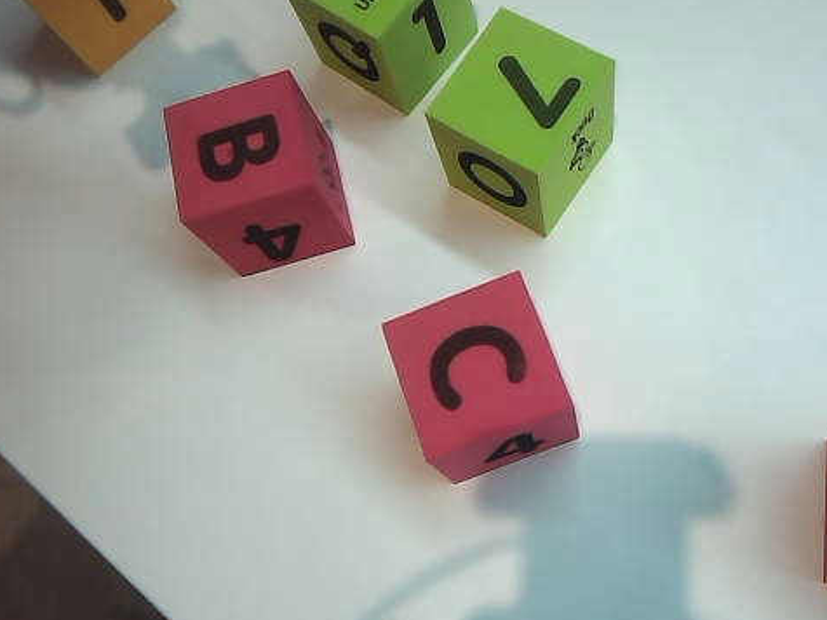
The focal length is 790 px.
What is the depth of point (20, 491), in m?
1.174
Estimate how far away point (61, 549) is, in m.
1.138
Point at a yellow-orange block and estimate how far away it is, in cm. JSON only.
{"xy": [101, 7], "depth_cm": 35.2}
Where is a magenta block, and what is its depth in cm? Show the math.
Pixel: (256, 171)
Edges: (229, 88), (280, 265)
Apparent size = √((280 − 229)² + (265 − 88)²) = 184 px
Real size ≈ 6.9 cm
Distance = focal length × real size / apparent size = 790 × 6.9 / 184 = 29.6 cm
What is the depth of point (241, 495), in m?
0.308
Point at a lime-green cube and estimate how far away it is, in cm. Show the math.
Pixel: (523, 115)
Edges: (472, 196), (575, 42)
Apparent size = √((575 − 472)² + (196 − 42)²) = 185 px
Real size ≈ 6.9 cm
Distance = focal length × real size / apparent size = 790 × 6.9 / 185 = 29.5 cm
